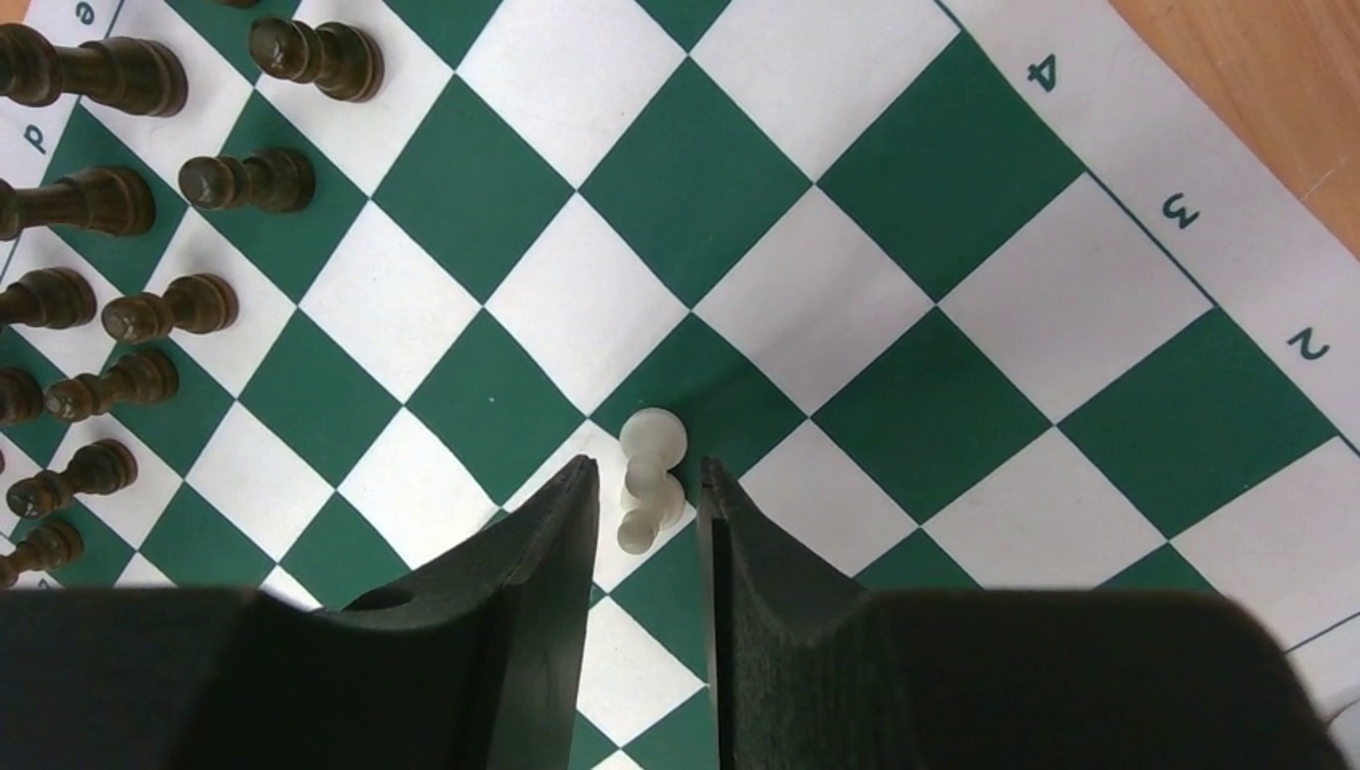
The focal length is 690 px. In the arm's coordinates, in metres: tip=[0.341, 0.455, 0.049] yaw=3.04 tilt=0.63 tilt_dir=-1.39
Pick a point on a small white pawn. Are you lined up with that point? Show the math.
Small white pawn: at (653, 514)
Going straight down, the gripper lands at: (661, 447)
Gap right in the picture ≈ -0.001 m
Gap up in the picture ≈ -0.015 m
Picture right, in the arm's axes = (cos(yaw), sin(yaw)) = (cos(3.04), sin(3.04)) = (-0.995, 0.101)
Picture up, in the arm's axes = (-sin(yaw), cos(yaw)) = (-0.101, -0.995)
Move = gap right × picture right + gap up × picture up = -0.001 × (-0.995, 0.101) + (-0.015) × (-0.101, -0.995) = (0.003, 0.015) m
Target = tip + move = (0.341, 0.455) + (0.003, 0.015) = (0.344, 0.470) m
Length of the move = √(0.003² + 0.015²) = 0.015 m
Lined up (within 0.02 m)? 0.015 < 0.02, so yes
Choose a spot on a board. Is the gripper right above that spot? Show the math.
Board: at (890, 233)
Going straight down, the gripper lands at: (661, 447)
Gap right in the picture ≈ 0.048 m
Gap up in the picture ≈ 0.050 m
Picture right, in the arm's axes = (cos(yaw), sin(yaw)) = (cos(3.04), sin(3.04)) = (-0.995, 0.101)
Picture up, in the arm's axes = (-sin(yaw), cos(yaw)) = (-0.101, -0.995)
Move = gap right × picture right + gap up × picture up = 0.048 × (-0.995, 0.101) + 0.050 × (-0.101, -0.995) = (-0.053, -0.045) m
Target = tip + move = (0.341, 0.455) + (-0.053, -0.045) = (0.288, 0.410) m
Length of the move = √((-0.053)² + (-0.045)²) = 0.070 m
Lined up (within 0.02 m)? 0.070 ≥ 0.02, so no
